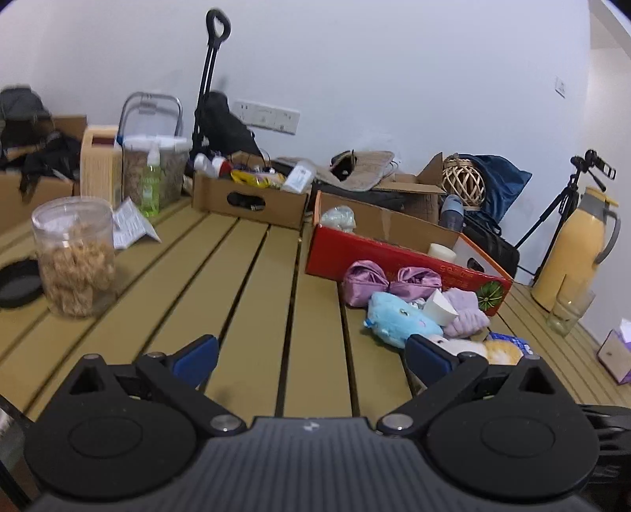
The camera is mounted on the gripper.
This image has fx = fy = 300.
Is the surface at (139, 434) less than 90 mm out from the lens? Yes.
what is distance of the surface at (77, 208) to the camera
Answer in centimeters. 21.4 cm.
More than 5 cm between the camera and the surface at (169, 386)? Yes.
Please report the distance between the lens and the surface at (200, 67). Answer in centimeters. 89.5 cm.
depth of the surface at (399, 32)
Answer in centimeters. 84.0 cm.
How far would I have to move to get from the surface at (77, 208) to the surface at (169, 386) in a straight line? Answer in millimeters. 251 mm.
